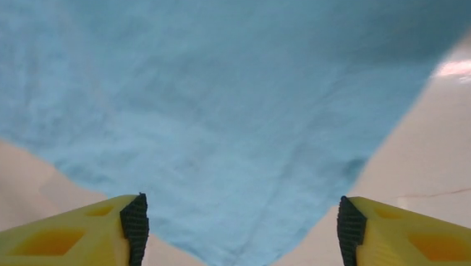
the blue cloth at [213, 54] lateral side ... left
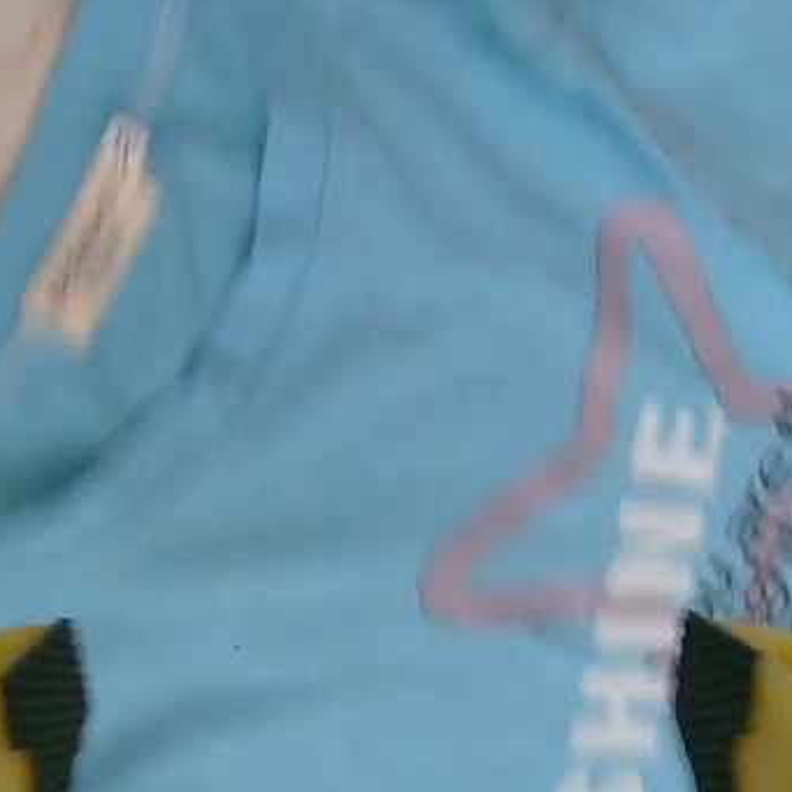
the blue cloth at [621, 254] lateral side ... right
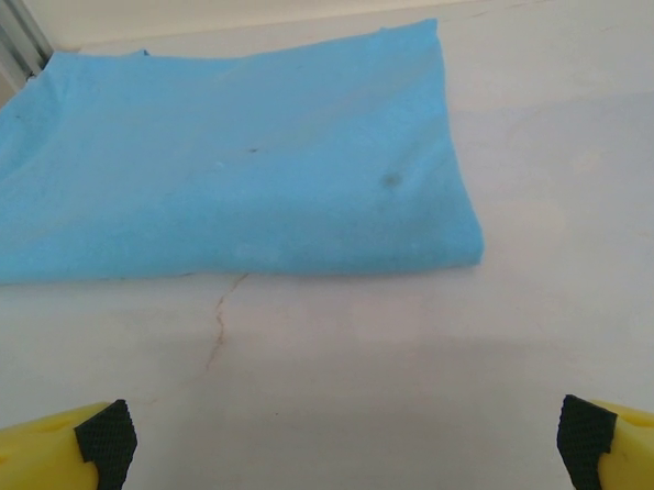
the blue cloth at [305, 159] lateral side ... left
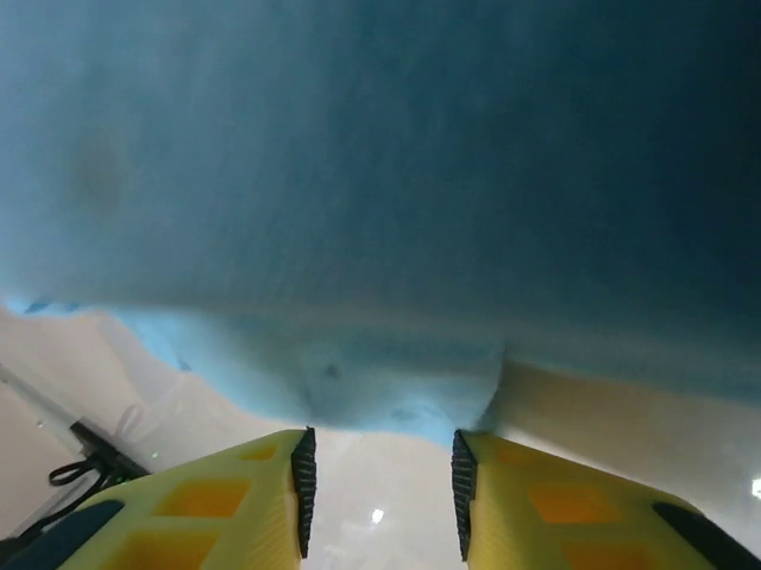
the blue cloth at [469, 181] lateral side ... right
